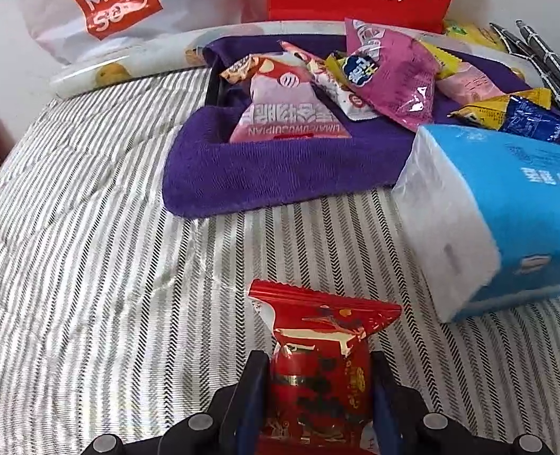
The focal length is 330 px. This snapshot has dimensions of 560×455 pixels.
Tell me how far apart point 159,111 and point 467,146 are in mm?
246

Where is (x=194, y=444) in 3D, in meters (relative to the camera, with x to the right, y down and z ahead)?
(-0.022, 0.050, 0.063)

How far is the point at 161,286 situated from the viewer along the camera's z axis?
153 mm

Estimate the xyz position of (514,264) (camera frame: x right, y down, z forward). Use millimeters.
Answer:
(83, 10, 94)

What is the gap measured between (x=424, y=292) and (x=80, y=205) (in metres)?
0.222

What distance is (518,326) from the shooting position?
0.129 m

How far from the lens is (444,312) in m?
0.133

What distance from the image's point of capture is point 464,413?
0.106 metres

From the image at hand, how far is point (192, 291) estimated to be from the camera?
152 millimetres

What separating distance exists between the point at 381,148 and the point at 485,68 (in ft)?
0.913

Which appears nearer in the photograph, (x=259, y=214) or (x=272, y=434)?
(x=272, y=434)

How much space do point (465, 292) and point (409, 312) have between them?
0.104 feet

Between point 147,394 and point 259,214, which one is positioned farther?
point 259,214

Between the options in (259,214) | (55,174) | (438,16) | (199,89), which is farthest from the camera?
(438,16)

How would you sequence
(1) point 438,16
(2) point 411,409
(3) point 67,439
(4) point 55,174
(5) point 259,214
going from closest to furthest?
(2) point 411,409 → (3) point 67,439 → (5) point 259,214 → (4) point 55,174 → (1) point 438,16

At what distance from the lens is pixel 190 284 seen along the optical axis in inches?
6.08

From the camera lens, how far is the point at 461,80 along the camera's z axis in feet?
0.861

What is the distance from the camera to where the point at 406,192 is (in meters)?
0.169

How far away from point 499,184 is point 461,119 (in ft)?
0.515

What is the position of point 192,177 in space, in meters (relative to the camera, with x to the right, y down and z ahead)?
(-0.046, -0.027, 0.165)

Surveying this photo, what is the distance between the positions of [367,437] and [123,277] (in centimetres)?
14.0

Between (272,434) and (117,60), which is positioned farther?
(117,60)

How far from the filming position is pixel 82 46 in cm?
29.1
